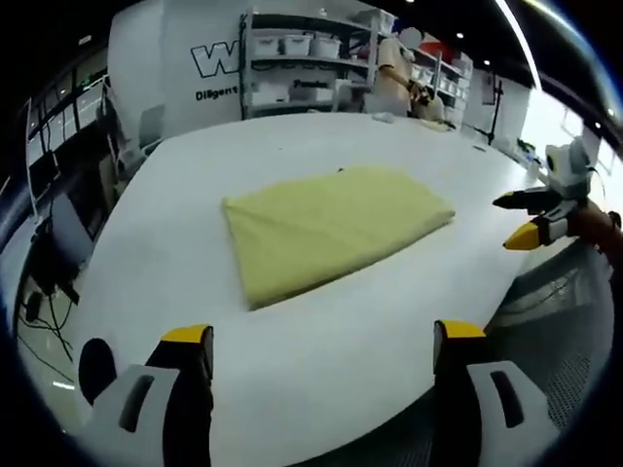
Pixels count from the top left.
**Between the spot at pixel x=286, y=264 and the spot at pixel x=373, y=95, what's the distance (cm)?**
About 151.4 centimetres apart.

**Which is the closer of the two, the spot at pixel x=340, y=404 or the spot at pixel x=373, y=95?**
The spot at pixel x=340, y=404, I think.

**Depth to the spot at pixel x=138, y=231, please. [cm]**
27.2 centimetres or so.

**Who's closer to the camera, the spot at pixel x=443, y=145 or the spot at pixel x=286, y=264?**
The spot at pixel x=286, y=264 is closer to the camera.

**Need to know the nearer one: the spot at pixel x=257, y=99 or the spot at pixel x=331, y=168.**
Pretty sure it's the spot at pixel x=331, y=168.

